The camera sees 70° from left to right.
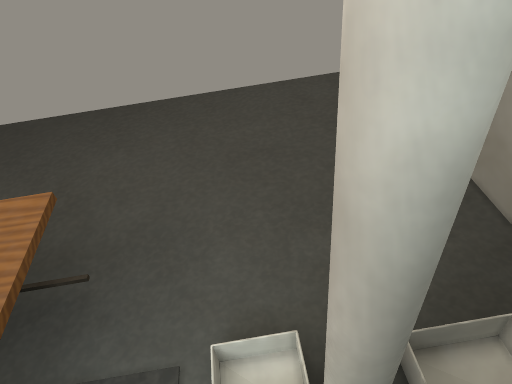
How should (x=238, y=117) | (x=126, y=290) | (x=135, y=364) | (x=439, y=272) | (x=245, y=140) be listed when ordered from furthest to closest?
(x=238, y=117), (x=245, y=140), (x=126, y=290), (x=439, y=272), (x=135, y=364)

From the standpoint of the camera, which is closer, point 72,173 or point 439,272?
point 439,272

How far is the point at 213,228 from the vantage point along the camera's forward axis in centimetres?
253.2

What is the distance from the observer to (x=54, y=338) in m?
2.049

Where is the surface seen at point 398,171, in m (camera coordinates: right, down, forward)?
(0.238, -0.034, 0.615)

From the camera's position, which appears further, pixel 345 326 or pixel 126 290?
pixel 126 290

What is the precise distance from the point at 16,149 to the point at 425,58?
4.008m

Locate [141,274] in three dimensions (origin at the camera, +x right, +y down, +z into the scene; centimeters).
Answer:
(-71.9, 51.8, 230.9)

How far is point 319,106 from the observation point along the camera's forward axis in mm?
3563

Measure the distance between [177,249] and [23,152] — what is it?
2158 mm

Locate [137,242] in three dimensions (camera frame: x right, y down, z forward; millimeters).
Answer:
(-809, 345, 2511)

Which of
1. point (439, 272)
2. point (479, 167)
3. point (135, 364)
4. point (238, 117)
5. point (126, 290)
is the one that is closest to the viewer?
point (135, 364)

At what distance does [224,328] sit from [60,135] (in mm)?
2781

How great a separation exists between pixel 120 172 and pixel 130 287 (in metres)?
1.211

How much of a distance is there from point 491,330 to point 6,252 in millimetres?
2161

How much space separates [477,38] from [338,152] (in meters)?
0.308

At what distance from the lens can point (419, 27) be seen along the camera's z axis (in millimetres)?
462

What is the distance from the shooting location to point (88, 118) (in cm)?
387.4

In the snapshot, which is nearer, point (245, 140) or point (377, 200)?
point (377, 200)

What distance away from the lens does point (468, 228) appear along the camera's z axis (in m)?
2.304

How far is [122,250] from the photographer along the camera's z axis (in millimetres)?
2472

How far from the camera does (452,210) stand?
69.8 cm

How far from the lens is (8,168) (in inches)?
131.54
